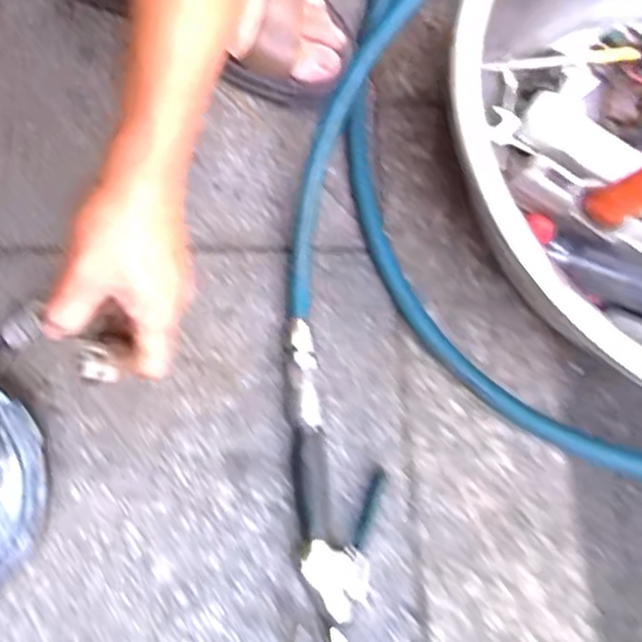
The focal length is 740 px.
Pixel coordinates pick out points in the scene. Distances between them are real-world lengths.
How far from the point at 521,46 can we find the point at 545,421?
0.293 m

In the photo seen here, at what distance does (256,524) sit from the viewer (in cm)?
51.9

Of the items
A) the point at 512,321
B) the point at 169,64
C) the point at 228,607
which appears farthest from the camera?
the point at 512,321

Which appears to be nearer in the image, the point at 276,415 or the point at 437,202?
the point at 276,415

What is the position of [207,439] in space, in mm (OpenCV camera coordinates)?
(-80, 81, 524)

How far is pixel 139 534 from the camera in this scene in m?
0.504

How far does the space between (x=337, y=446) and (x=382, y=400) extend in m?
0.046

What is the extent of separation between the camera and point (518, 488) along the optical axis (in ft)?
1.827

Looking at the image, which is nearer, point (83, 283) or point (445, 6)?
point (83, 283)

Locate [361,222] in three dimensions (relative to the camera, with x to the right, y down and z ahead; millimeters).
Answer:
(30, -76, 568)

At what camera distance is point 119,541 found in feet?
1.645

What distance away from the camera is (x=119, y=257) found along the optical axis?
1.304ft

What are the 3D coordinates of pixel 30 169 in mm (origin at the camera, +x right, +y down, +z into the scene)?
(-218, -113, 527)

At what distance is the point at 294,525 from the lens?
52.3 cm

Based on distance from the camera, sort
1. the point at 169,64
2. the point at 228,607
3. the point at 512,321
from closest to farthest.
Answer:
the point at 169,64, the point at 228,607, the point at 512,321

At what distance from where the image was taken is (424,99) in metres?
0.604

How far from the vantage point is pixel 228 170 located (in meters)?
0.557

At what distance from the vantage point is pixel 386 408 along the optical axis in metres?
0.549

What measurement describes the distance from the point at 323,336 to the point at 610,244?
0.213m

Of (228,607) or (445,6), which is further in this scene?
(445,6)

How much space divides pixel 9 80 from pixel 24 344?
0.206 m

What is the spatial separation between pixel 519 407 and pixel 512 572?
110 millimetres

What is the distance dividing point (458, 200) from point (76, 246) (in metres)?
0.316
